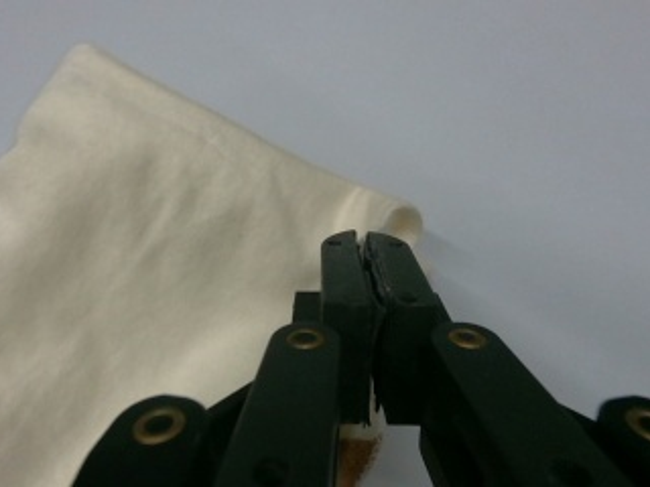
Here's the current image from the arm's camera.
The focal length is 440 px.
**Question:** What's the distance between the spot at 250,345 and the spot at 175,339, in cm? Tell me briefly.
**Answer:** The spot at 175,339 lies at a distance from the spot at 250,345 of about 2.1cm.

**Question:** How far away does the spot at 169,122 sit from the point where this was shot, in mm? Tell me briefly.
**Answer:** Measured from the camera, the spot at 169,122 is 162mm away.

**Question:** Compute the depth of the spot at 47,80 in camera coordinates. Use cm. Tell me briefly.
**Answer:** In this image, the depth of the spot at 47,80 is roughly 17.3cm.

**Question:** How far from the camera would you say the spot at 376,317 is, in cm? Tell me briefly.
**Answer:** The range from the camera to the spot at 376,317 is 8.1cm.

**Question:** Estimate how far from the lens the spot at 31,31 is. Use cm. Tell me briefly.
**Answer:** The range from the camera to the spot at 31,31 is 18.5cm.

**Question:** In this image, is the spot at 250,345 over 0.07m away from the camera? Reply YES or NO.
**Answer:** YES

